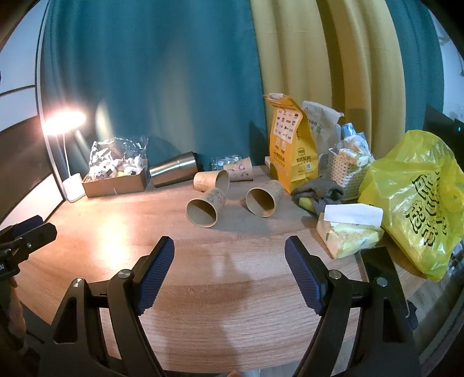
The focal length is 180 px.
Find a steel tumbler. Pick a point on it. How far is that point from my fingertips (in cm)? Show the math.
Where the fingertips would meet: pixel (230, 238), depth: about 12.9 cm
Steel tumbler: pixel (173, 173), depth: about 54.3 cm
Forward = object depth - fingertip depth = 54.3 - 12.9 = 41.4 cm
Right of the fingertips: about -17.6 cm
Down from the fingertips: about -8.8 cm
Distance = sqrt(forward^2 + right^2 + down^2) = sqrt(41.4^2 + (-17.6)^2 + (-8.8)^2) = 45.8 cm
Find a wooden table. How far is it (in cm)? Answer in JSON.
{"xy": [232, 275], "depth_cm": 27.5}
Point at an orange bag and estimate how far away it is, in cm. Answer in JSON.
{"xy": [291, 151], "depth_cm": 41.3}
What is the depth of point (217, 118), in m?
0.56
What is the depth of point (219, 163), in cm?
57.5
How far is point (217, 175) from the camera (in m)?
0.46
